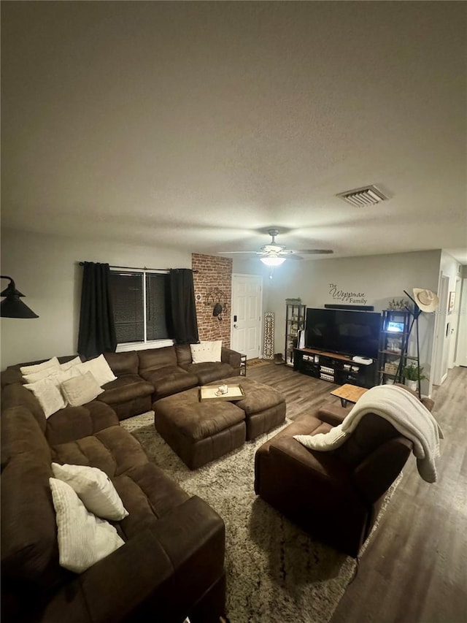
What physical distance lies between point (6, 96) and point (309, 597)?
9.34 ft

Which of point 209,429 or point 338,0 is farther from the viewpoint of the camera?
point 209,429

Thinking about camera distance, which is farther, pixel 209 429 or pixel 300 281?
pixel 300 281

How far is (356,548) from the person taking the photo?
5.47 ft

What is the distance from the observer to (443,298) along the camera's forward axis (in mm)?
4379

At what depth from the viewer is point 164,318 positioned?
486 cm

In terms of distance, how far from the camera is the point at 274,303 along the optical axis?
21.3ft

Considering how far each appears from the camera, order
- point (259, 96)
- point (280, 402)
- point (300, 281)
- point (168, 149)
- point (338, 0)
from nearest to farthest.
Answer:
point (338, 0) → point (259, 96) → point (168, 149) → point (280, 402) → point (300, 281)

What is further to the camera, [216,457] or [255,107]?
[216,457]

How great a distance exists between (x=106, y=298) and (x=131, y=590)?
11.9ft

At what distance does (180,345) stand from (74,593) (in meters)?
3.74

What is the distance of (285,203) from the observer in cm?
200

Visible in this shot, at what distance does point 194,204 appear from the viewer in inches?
81.1

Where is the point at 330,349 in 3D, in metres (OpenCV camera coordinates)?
(1.96, 0.76, 5.09)

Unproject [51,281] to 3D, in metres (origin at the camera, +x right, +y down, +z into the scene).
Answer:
(-2.63, -0.43, 3.65)

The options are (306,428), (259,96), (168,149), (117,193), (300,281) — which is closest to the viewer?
(259,96)

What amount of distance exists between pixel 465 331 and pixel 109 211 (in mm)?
7515

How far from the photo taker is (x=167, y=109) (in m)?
1.00

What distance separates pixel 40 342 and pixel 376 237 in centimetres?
474

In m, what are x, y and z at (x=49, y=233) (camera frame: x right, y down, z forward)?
(-2.53, -1.07, 3.48)

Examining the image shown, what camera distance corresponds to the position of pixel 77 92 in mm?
918

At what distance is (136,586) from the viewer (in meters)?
1.06

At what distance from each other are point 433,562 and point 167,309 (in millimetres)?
4447
